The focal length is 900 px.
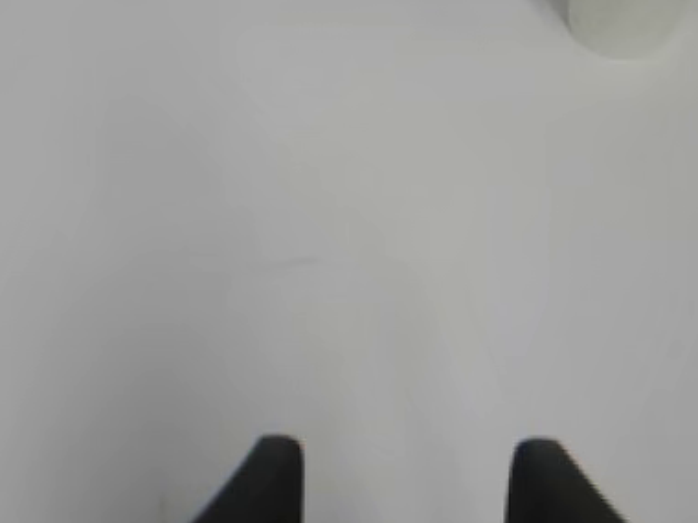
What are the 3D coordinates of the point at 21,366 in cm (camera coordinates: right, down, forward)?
(-13.0, 4.2, 37.1)

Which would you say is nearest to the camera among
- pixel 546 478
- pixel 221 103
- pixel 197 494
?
pixel 546 478

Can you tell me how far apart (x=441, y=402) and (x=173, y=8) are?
24.7 cm

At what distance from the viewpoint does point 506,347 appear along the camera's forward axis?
361mm

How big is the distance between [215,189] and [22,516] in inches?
6.04

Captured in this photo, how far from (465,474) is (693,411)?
9.1cm

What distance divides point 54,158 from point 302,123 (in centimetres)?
11.3

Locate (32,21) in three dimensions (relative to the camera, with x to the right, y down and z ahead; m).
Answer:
(-0.158, -0.120, 0.461)

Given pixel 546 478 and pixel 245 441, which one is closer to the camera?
pixel 546 478

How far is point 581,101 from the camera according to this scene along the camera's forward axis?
42.0cm

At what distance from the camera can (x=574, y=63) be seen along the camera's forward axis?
43.2 centimetres

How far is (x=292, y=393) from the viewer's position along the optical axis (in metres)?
0.358

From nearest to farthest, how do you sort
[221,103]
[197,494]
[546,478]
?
[546,478] < [197,494] < [221,103]

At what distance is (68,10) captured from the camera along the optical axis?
464mm

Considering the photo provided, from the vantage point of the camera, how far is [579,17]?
425 mm

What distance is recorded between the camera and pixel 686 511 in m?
0.324

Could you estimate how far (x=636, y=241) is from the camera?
382 mm

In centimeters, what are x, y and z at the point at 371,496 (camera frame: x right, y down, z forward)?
(0.9, 8.7, 33.6)

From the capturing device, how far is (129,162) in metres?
0.416

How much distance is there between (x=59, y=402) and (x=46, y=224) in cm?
8.4

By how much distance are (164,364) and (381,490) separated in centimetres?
10.1

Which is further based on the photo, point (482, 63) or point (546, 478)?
point (482, 63)
